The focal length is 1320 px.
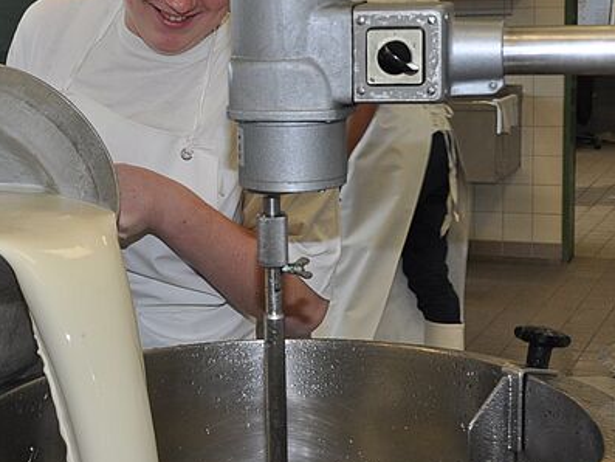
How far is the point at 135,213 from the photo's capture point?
1.58 metres

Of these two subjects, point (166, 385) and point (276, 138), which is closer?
point (276, 138)

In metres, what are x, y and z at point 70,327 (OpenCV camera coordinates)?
(-0.23, 0.09, 1.25)

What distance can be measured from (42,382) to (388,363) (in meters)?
0.36

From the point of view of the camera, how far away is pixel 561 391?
127 cm

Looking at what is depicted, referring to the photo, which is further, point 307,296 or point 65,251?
point 307,296

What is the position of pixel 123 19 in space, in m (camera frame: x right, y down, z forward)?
(-0.27, -0.31, 1.91)

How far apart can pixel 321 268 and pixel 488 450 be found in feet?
1.87

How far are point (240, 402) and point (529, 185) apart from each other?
17.3 feet

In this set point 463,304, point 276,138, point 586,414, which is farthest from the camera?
point 463,304

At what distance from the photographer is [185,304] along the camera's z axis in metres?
1.84

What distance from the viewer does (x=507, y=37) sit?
3.13 feet

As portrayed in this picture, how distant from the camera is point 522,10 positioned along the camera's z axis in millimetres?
6309

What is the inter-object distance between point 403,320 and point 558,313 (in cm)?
125

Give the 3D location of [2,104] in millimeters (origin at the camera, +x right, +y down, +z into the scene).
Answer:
(-319, -133, 1361)

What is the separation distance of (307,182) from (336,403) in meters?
0.45

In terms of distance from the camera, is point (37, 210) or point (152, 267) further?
point (152, 267)

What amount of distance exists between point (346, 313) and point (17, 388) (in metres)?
2.81

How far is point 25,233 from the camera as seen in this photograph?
127cm

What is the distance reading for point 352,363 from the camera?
1409mm

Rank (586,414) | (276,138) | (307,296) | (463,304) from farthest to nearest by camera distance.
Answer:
(463,304) > (307,296) > (586,414) > (276,138)

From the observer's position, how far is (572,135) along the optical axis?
6.53m

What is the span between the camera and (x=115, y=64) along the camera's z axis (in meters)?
1.90
